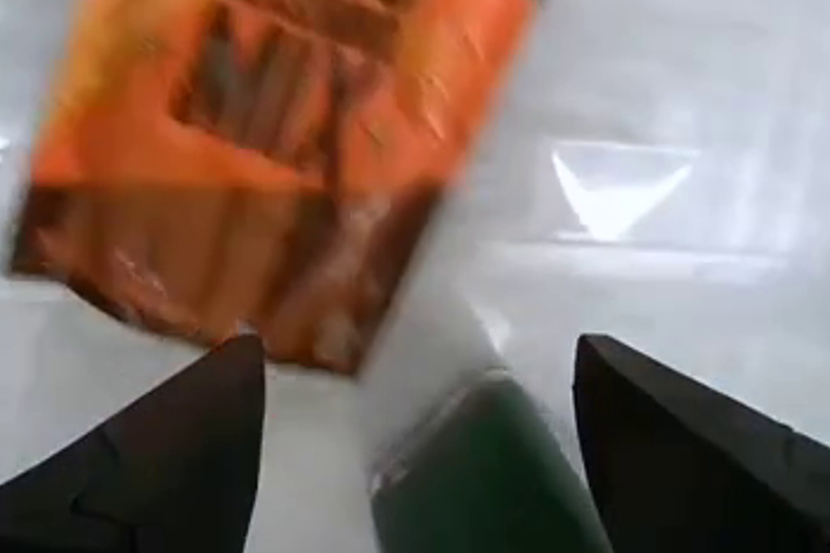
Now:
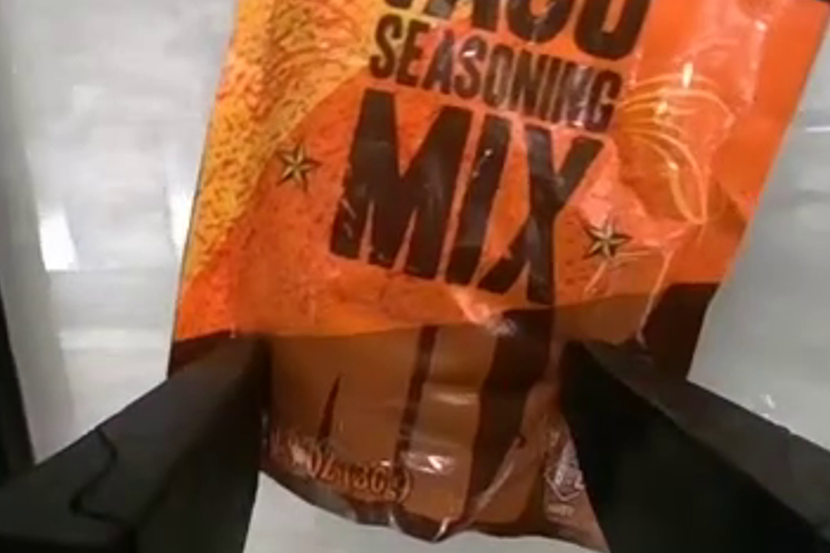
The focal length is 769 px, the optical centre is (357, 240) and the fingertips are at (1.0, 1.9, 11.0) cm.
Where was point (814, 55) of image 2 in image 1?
[523, 33]
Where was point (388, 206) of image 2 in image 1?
[224, 91]
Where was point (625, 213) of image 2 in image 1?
[395, 126]
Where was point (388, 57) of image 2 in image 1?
out of view
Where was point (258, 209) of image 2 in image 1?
[114, 79]
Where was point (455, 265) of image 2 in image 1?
[272, 145]
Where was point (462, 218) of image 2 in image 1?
[280, 110]
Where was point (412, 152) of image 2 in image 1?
[247, 54]
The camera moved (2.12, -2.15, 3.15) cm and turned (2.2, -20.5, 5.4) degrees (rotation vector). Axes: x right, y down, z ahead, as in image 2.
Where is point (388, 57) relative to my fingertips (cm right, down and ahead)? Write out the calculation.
Match in image 1: out of view, so can't triangulate
Depth by eye ~ 9.3 cm
Right of the camera = (x - centre x) * depth / focal length = (388 - 357) * 9.3 / 769 = 0.4 cm
Down from the camera = (y - centre y) * depth / focal length = (57 - 240) * 9.3 / 769 = -2.2 cm
Offset = (right, down, depth) - fingertips = (0.4, -2.2, 9.3) - (1.0, 1.9, 11.0) = (-0.6, -4.1, -1.7) cm
Between the fingers? no
